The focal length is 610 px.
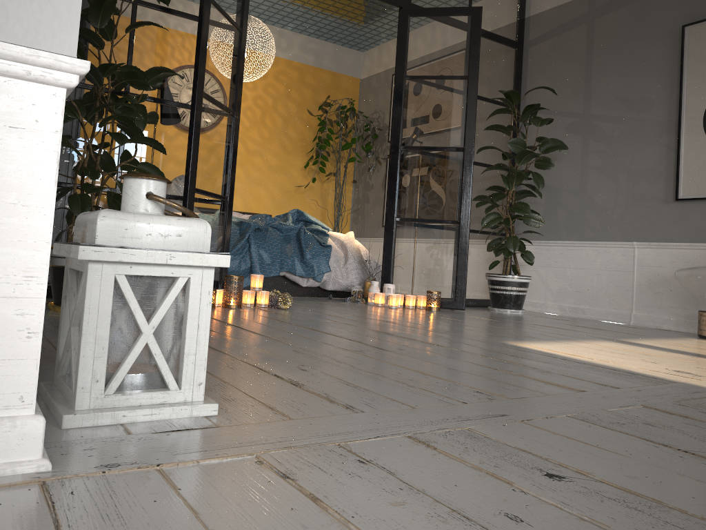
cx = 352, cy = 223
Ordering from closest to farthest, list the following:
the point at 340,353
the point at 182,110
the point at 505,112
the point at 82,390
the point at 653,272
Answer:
1. the point at 82,390
2. the point at 340,353
3. the point at 182,110
4. the point at 653,272
5. the point at 505,112

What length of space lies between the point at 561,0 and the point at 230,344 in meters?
4.44

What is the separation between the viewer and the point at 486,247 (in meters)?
5.26

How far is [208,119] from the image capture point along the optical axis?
11.8ft

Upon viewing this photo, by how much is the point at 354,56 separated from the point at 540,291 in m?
4.05

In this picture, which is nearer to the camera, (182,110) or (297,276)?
(182,110)

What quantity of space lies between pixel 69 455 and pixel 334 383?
0.78 metres

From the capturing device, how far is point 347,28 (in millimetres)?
7042

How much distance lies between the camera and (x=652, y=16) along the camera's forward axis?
14.8ft

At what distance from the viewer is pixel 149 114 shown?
3459mm

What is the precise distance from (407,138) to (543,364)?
9.09 feet

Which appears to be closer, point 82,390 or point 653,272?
point 82,390

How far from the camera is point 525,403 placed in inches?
60.2

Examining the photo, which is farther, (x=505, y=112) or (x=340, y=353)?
(x=505, y=112)

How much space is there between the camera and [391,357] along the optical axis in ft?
7.01

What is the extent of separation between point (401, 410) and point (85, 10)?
2.77 m

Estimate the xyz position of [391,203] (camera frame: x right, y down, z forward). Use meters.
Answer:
(0.30, -0.15, 4.68)

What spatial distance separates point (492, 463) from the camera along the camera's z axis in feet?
3.41

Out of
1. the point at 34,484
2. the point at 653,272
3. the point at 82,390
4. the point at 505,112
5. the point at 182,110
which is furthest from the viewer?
the point at 505,112

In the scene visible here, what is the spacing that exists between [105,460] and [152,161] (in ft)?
9.90

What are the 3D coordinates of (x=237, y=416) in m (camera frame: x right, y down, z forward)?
(-0.23, 0.39, 1.23)

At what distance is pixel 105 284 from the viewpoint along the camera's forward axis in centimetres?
112

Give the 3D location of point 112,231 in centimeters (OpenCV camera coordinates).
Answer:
(-45, 2, 114)
